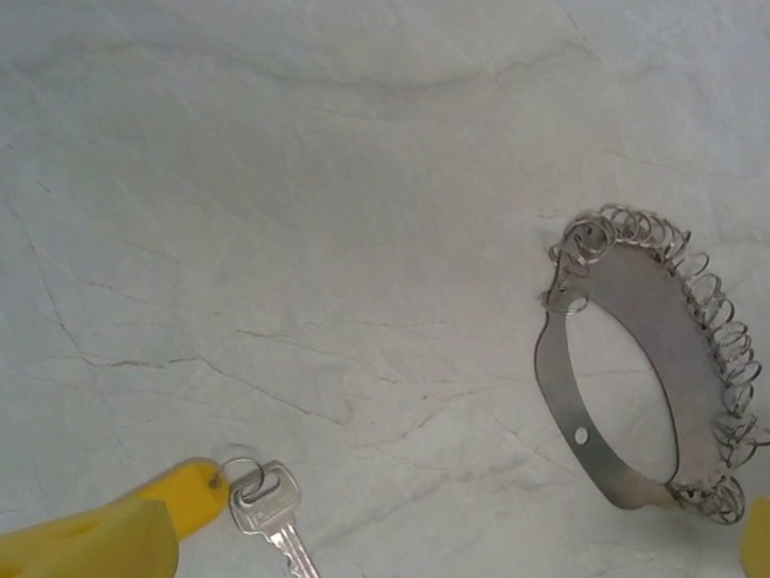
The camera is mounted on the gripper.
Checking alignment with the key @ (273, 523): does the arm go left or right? Left!
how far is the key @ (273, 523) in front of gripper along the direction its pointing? 8.8 centimetres along the approach axis.
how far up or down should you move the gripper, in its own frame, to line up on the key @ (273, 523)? It's 9.1 centimetres down.
